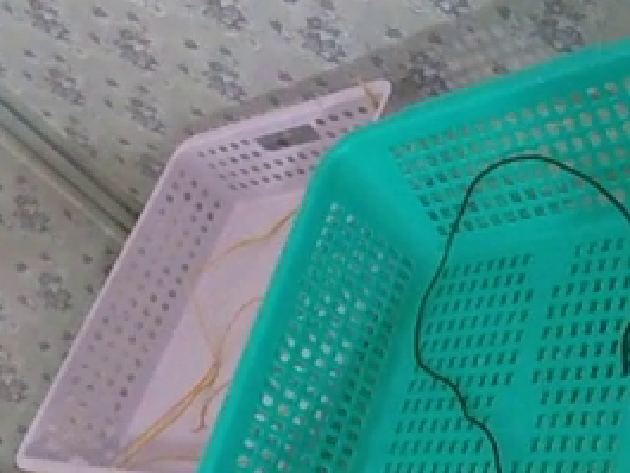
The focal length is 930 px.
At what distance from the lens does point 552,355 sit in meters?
0.552

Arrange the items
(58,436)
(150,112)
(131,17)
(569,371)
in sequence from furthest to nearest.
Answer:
(150,112)
(131,17)
(58,436)
(569,371)

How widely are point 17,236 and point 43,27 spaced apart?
0.223m

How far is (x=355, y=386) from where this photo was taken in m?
0.603

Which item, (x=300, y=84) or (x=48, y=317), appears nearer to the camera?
(x=300, y=84)

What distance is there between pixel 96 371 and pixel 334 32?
33.8cm

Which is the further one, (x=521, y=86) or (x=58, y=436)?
(x=58, y=436)

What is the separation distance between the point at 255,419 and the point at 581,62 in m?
0.272

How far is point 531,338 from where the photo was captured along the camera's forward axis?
1.868 ft

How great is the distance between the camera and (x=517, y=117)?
1.891 feet

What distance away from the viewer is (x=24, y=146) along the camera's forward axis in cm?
98.3

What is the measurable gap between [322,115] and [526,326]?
26.5 cm

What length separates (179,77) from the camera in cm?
86.9

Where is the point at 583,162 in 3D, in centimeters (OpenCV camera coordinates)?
(15.9, -4.2, 57.6)

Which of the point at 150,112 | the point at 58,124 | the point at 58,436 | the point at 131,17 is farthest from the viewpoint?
the point at 58,124

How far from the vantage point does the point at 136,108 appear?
0.924 meters

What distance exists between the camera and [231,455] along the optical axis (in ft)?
1.731

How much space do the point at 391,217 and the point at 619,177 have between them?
0.155m

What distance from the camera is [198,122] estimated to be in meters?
0.915

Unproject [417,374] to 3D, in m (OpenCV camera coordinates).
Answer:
(0.067, 0.091, 0.610)

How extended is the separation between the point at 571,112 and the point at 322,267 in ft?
0.581

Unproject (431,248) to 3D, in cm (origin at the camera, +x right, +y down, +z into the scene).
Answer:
(8.1, 1.0, 66.4)

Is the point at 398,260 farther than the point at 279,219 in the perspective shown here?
No
